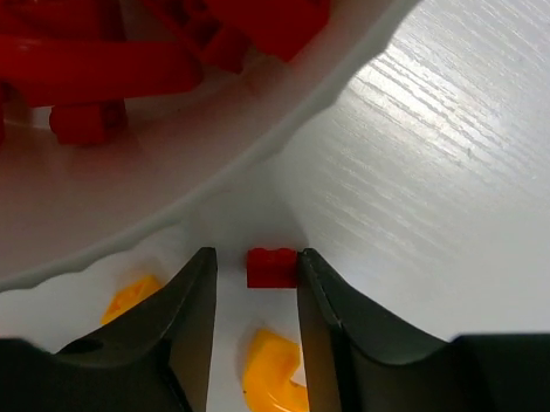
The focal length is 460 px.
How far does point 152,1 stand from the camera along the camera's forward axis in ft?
0.27

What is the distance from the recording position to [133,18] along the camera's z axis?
0.10 m

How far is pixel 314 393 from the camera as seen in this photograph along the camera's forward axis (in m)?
0.12

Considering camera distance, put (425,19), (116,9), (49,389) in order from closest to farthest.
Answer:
(49,389) → (116,9) → (425,19)

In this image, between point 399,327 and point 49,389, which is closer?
point 49,389

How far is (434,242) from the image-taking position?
0.15m

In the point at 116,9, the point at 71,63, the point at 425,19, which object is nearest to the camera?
the point at 71,63

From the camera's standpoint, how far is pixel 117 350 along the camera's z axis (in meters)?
0.07

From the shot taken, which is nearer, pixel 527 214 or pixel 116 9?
pixel 116 9

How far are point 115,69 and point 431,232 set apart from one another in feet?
0.36

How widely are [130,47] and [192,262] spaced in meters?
0.07

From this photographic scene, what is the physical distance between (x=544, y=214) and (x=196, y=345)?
0.11 meters

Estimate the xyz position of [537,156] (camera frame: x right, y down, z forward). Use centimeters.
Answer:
(7.8, -1.5, 13.7)

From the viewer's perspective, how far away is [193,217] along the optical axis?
5.73 inches

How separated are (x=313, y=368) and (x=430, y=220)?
0.06m

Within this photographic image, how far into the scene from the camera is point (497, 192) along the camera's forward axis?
142 millimetres

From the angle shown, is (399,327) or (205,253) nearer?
(399,327)

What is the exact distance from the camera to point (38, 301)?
15.9 cm

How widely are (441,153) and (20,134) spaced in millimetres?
111

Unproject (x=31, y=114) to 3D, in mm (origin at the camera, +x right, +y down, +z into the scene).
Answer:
(-52, -20, 96)

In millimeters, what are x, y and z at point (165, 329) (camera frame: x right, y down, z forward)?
(-20, 22, 82)

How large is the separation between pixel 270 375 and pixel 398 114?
0.10m

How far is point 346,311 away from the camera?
0.09 m
